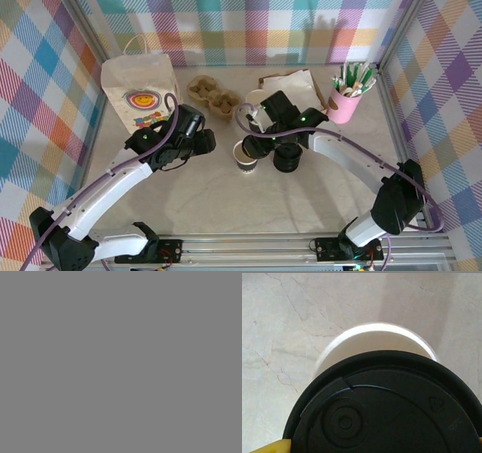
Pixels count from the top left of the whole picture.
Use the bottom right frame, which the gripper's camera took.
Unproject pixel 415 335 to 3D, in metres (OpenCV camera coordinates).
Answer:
(0.034, -0.017, 0.153)

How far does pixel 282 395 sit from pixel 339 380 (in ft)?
0.724

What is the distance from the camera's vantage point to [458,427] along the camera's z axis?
0.273 ft

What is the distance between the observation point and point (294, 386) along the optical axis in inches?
11.50

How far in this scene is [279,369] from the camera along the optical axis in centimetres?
29.9

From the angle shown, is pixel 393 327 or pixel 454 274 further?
pixel 454 274

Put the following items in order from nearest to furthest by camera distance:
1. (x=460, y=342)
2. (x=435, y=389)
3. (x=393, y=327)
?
1. (x=435, y=389)
2. (x=393, y=327)
3. (x=460, y=342)

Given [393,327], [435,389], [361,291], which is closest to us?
[435,389]

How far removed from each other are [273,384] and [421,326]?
182 millimetres

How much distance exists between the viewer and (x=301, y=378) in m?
0.291

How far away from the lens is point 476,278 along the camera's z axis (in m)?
0.247

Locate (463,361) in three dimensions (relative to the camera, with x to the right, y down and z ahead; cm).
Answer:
(10.3, -0.1, 24.3)

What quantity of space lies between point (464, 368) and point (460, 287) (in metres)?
0.085

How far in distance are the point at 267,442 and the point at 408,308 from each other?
0.726ft

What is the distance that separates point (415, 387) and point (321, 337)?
21.4 cm

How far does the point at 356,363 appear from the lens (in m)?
0.104

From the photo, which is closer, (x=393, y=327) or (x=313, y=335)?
(x=393, y=327)

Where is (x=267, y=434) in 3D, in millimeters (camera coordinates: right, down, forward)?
(-108, 83, 296)

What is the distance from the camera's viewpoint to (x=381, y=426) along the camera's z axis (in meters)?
0.088

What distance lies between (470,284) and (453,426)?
210mm

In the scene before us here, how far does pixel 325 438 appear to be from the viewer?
0.296ft

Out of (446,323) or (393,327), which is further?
(446,323)

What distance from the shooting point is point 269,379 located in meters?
0.302
